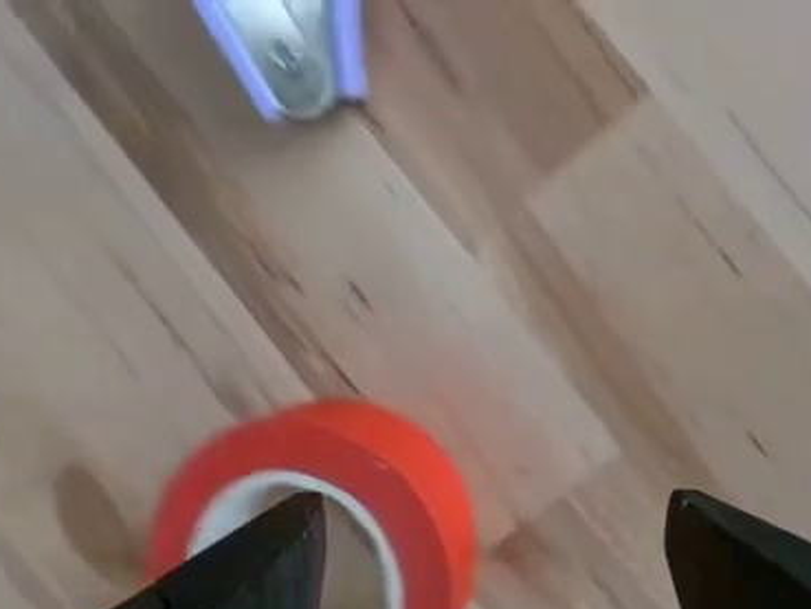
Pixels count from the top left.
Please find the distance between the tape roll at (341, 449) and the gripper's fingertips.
33 mm
